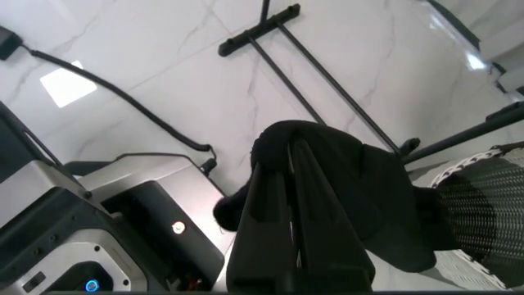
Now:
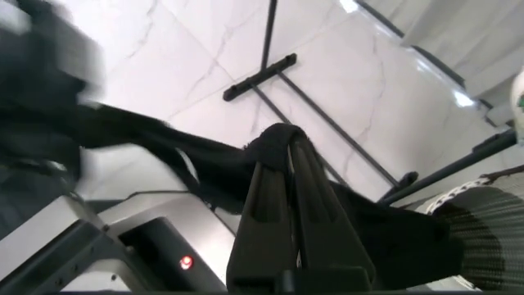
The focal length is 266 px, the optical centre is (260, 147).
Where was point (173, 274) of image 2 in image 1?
[164, 237]
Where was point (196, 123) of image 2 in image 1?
[189, 80]
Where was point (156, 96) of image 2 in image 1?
[145, 48]
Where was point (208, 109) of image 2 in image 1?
[202, 65]
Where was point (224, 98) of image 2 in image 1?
[220, 53]
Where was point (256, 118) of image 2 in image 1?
[254, 76]
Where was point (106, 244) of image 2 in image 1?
[88, 212]
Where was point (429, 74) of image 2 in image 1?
[442, 33]
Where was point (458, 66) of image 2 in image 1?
[476, 25]
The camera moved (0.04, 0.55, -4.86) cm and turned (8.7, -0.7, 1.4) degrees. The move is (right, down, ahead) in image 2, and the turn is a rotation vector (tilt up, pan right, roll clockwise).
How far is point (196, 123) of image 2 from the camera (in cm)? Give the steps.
Match in image 1: (189, 80)
Lens distortion: small
With the camera's turn undone = (189, 80) rotated by (-8.7, 0.7, -1.4) degrees = (193, 123)
Shift in x = 193 − 196 = -3 px, too small to triangulate
Depth ≈ 104.8 cm
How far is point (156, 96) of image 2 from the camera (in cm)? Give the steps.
Match in image 1: (145, 48)
Lens distortion: small
With the camera's turn undone = (145, 48) rotated by (-8.7, 0.7, -1.4) degrees = (152, 95)
Shift in x = 152 − 156 = -4 px, too small to triangulate
Depth ≈ 107.8 cm
